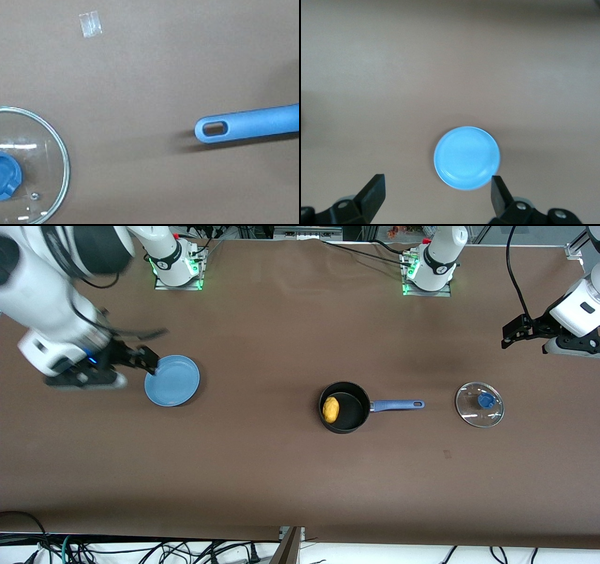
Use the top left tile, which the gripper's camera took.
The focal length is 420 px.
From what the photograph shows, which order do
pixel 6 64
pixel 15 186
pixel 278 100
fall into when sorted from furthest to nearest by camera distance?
pixel 278 100, pixel 6 64, pixel 15 186

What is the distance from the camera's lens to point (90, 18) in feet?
1.796

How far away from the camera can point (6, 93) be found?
53.6cm

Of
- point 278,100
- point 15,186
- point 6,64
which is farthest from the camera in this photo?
point 278,100

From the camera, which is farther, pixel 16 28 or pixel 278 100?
pixel 278 100

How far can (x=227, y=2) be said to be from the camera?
0.567 meters

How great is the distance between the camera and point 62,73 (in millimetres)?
544

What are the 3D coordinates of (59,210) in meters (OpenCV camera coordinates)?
(-0.122, 0.134, 0.545)

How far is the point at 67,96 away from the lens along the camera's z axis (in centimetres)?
54.5

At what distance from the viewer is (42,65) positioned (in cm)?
54.1

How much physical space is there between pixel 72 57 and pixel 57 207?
20.0cm

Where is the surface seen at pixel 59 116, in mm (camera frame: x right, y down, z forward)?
(-120, 6, 544)

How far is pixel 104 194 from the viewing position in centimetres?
55.2

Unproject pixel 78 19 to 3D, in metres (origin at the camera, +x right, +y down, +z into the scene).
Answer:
(-0.093, -0.119, 0.546)

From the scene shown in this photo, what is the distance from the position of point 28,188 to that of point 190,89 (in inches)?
9.95

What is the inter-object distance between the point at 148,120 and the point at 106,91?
6.7cm

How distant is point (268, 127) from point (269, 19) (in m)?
0.165

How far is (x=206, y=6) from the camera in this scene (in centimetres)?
56.4

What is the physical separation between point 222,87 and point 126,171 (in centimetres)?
16.7

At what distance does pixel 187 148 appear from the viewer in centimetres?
56.4

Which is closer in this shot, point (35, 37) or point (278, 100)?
point (35, 37)

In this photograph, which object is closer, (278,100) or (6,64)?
(6,64)

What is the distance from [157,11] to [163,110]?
0.422ft
